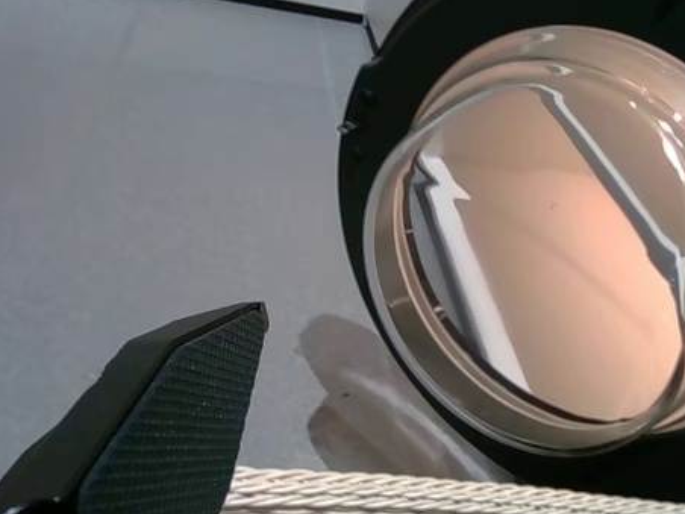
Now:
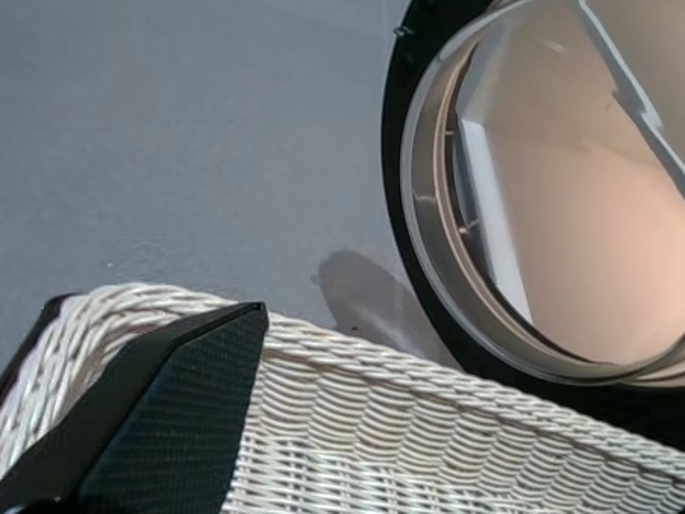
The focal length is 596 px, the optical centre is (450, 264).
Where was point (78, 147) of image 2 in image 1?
[40, 260]
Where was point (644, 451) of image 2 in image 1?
[642, 512]
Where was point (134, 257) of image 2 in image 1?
hidden
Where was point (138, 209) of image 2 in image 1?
[112, 313]
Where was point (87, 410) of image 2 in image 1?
on the gripper
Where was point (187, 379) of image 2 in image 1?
on the gripper
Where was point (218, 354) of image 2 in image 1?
on the gripper
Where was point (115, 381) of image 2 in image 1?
on the gripper
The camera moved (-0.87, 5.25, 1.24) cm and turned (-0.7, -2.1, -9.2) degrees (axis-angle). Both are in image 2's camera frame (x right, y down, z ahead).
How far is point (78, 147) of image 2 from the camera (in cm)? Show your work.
Match in image 1: (40, 260)
Lens distortion: small
Corrected for the turn = (40, 260) rotated by (0.7, 2.1, 9.2) degrees = (77, 191)
Shift in y = 191 − 147 = 44 px
Pixels from centre = 191 − 264 = -73 px
Depth = (focal length × move down − pixels from centre × move ahead) / shift = (596 × 5.25 − (-73) × 1.24) / 44 = (3129 − (-90.52)) / 44 = 3219.52 / 44 = 73.2 cm
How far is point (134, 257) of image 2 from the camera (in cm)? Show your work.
Match in image 1: hidden, so can't triangulate
Depth ≈ 65.5 cm
